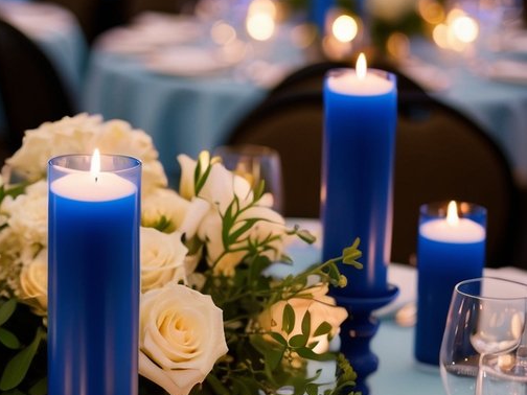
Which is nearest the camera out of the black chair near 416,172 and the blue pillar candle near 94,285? blue pillar candle
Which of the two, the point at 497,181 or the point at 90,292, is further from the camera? point at 497,181
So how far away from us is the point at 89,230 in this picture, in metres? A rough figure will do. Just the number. 1.6
